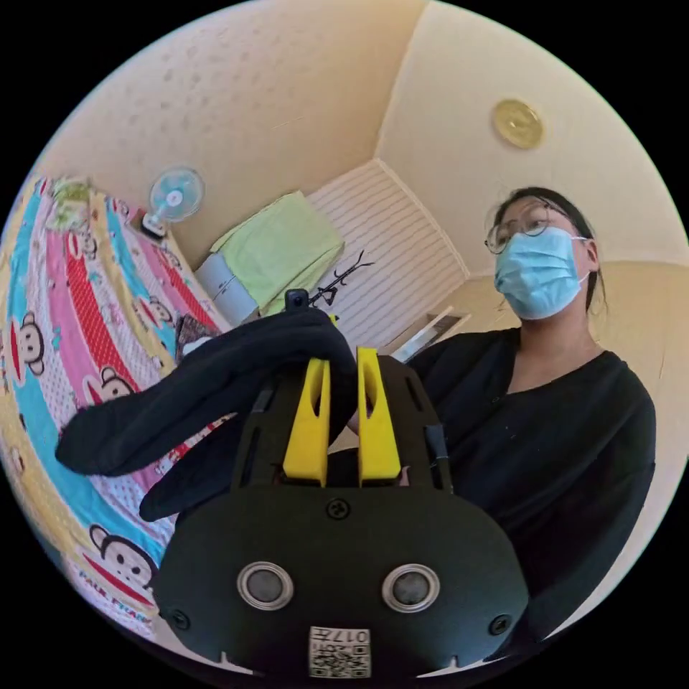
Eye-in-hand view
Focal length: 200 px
- Give me the range from the camera to the surface at [392, 308]. Give it in feet.
- 6.6 feet
- Give the pixel coordinates of a green cloth.
- [283, 247]
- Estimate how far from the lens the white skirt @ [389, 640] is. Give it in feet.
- No white skirt in this image
